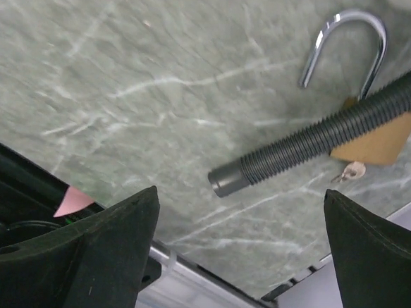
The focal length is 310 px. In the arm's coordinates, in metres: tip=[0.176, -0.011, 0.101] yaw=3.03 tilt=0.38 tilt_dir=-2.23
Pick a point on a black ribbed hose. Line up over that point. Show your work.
Black ribbed hose: at (328, 134)
Spot straight below the gripper: (218, 117)
Offset right in the picture ≈ 0.075 m
Offset up in the picture ≈ -0.009 m
Picture right, in the arm's axes = (cos(yaw), sin(yaw)) = (cos(3.03), sin(3.03)) = (-0.994, 0.111)
Picture up, in the arm's axes = (-sin(yaw), cos(yaw)) = (-0.111, -0.994)
Move = offset right × picture right + offset up × picture up = 0.075 × (-0.994, 0.111) + (-0.009) × (-0.111, -0.994) = (-0.074, 0.017) m
Target = tip + move = (0.176, -0.011) + (-0.074, 0.017) = (0.102, 0.006) m
Distance to move = √((-0.074)² + 0.017²) = 0.076 m
Lined up to begin with (within 0.02 m)? 0.076 ≥ 0.02, so no
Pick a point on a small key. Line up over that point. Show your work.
Small key: at (350, 173)
Spot straight below the gripper: (218, 117)
Offset right in the picture ≈ 0.117 m
Offset up in the picture ≈ -0.065 m
Picture right, in the arm's axes = (cos(yaw), sin(yaw)) = (cos(3.03), sin(3.03)) = (-0.994, 0.111)
Picture up, in the arm's axes = (-sin(yaw), cos(yaw)) = (-0.111, -0.994)
Move = offset right × picture right + offset up × picture up = 0.117 × (-0.994, 0.111) + (-0.065) × (-0.111, -0.994) = (-0.109, 0.078) m
Target = tip + move = (0.176, -0.011) + (-0.109, 0.078) = (0.067, 0.067) m
Distance to move = √((-0.109)² + 0.078²) = 0.134 m
Lined up to begin with (within 0.02 m)? 0.134 ≥ 0.02, so no
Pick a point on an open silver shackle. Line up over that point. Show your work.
Open silver shackle: at (356, 14)
Spot straight below the gripper: (218, 117)
Offset right in the picture ≈ 0.097 m
Offset up in the picture ≈ 0.068 m
Picture right, in the arm's axes = (cos(yaw), sin(yaw)) = (cos(3.03), sin(3.03)) = (-0.994, 0.111)
Picture up, in the arm's axes = (-sin(yaw), cos(yaw)) = (-0.111, -0.994)
Move = offset right × picture right + offset up × picture up = 0.097 × (-0.994, 0.111) + 0.068 × (-0.111, -0.994) = (-0.104, -0.057) m
Target = tip + move = (0.176, -0.011) + (-0.104, -0.057) = (0.072, -0.068) m
Distance to move = √((-0.104)² + (-0.057)²) = 0.119 m
Lined up to begin with (within 0.02 m)? 0.119 ≥ 0.02, so no
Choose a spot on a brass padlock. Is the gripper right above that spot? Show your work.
Brass padlock: at (381, 142)
Spot straight below the gripper: (218, 117)
Offset right in the picture ≈ 0.131 m
Offset up in the picture ≈ -0.028 m
Picture right, in the arm's axes = (cos(yaw), sin(yaw)) = (cos(3.03), sin(3.03)) = (-0.994, 0.111)
Picture up, in the arm's axes = (-sin(yaw), cos(yaw)) = (-0.111, -0.994)
Move = offset right × picture right + offset up × picture up = 0.131 × (-0.994, 0.111) + (-0.028) × (-0.111, -0.994) = (-0.127, 0.042) m
Target = tip + move = (0.176, -0.011) + (-0.127, 0.042) = (0.049, 0.031) m
Distance to move = √((-0.127)² + 0.042²) = 0.134 m
Lined up (within 0.02 m)? 0.134 ≥ 0.02, so no
